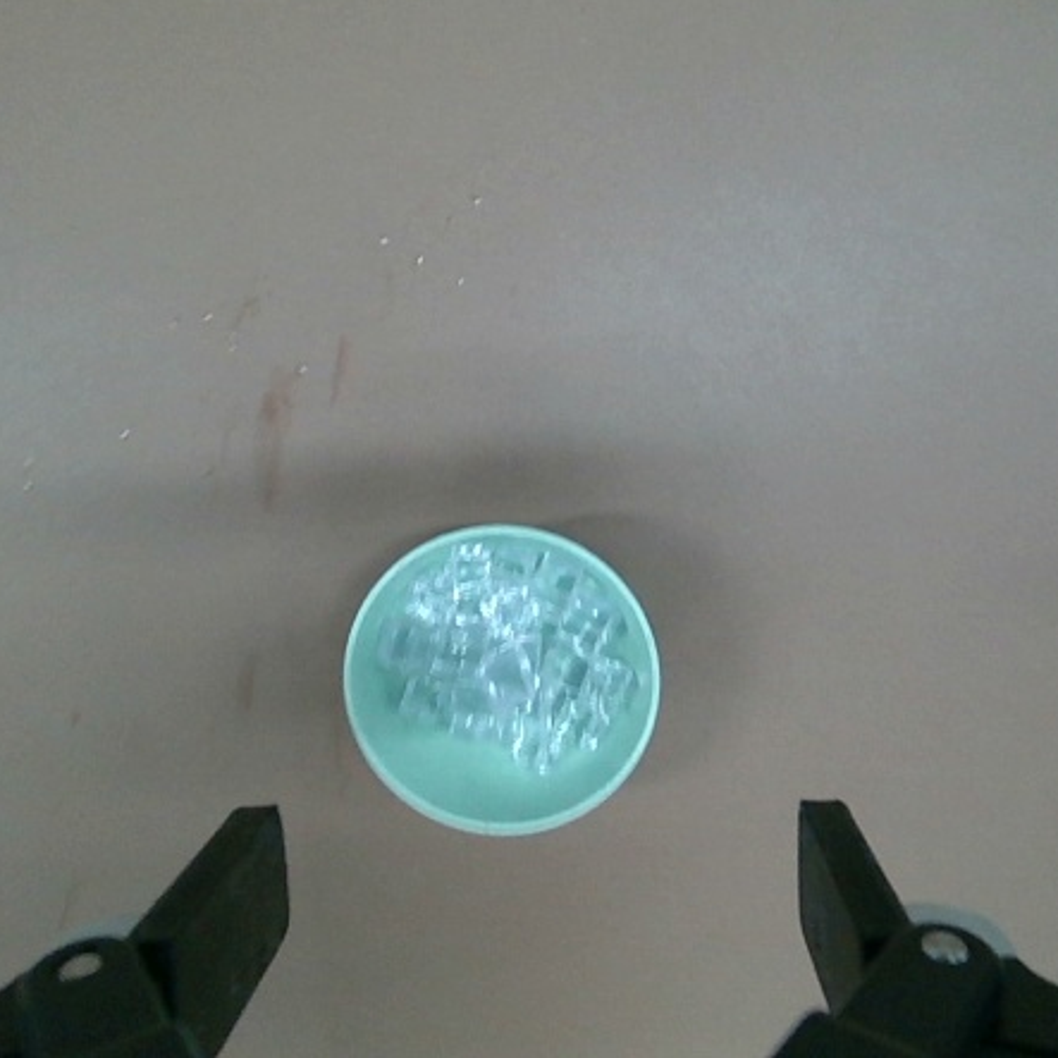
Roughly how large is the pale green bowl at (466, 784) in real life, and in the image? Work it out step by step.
Real size ≈ 13.5 cm
Edge pixels: (342, 680), (660, 680)
Size in pixels = 660 - 342 = 318 px
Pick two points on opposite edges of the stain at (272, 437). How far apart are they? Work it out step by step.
Real size ≈ 6.4 cm
Edge pixels: (263, 507), (281, 372)
Size in pixels = sqrt((281 - 263)^2 + (507 - 372)^2) = 136 px
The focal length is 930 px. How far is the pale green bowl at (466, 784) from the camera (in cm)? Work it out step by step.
Depth = focal length * real size / size in pixels = 930 * 13.5 / 318 = 39.5 cm
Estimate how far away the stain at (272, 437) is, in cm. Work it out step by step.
Depth = focal length * real size / size in pixels = 930 * 6.4 / 136 = 43.8 cm
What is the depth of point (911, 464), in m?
0.433
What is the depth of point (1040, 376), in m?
0.428
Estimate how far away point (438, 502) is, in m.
0.437
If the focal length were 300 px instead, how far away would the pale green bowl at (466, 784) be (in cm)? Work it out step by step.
Depth = focal length * real size / size in pixels = 300 * 13.5 / 318 = 12.7 cm
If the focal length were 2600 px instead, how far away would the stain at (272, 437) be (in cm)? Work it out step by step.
Depth = focal length * real size / size in pixels = 2600 * 6.4 / 136 = 122.4 cm
